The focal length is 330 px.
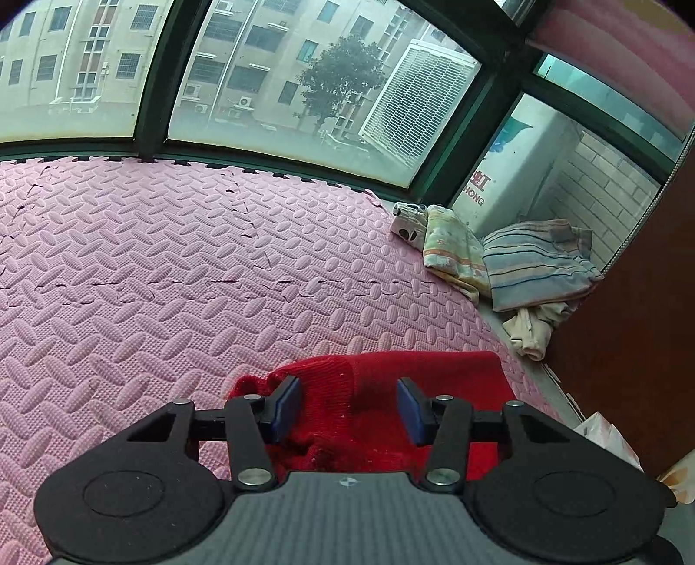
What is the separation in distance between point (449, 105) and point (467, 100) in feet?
0.142

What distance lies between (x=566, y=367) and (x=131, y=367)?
53.9 cm

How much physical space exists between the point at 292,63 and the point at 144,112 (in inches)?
9.85

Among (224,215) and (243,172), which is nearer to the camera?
(224,215)

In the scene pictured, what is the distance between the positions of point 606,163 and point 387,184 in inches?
33.59

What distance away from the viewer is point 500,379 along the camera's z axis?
0.251m

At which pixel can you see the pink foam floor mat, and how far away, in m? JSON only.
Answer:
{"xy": [152, 270], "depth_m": 0.250}

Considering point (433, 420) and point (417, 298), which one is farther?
point (417, 298)

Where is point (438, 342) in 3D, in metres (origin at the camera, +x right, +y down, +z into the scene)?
(0.101, 0.040, 0.357)

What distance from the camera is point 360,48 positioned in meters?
0.436

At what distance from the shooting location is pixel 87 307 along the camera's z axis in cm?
19.1

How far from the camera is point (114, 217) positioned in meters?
0.271

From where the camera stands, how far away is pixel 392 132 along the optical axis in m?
0.612

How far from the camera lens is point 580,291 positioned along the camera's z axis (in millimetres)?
405

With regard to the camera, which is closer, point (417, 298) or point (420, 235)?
point (417, 298)

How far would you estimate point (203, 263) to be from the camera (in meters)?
0.286

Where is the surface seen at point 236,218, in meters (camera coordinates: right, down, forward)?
(-0.138, -0.107, 0.367)

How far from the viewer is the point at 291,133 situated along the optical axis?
525mm
